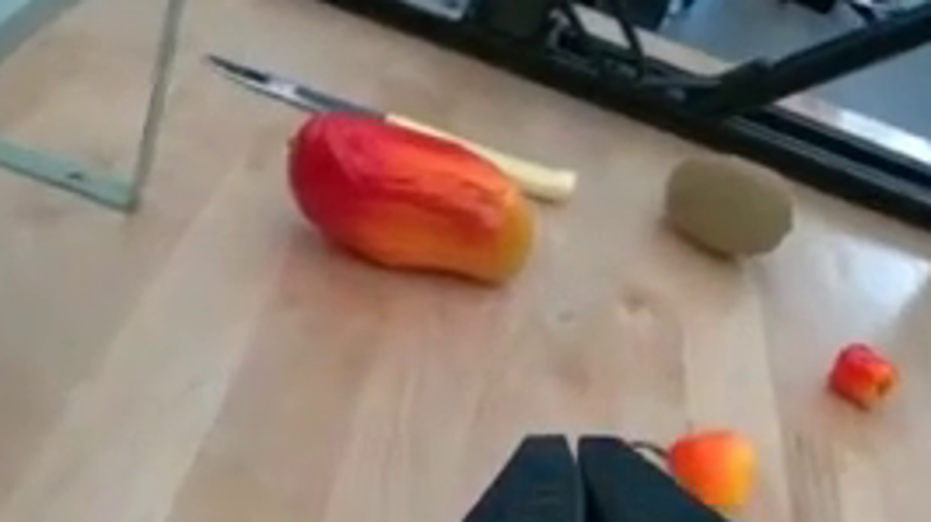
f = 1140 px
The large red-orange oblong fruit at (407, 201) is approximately 6.0 cm in width.
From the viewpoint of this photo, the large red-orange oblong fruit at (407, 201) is 49.2 cm away.
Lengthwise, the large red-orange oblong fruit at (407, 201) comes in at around 11.6 cm.
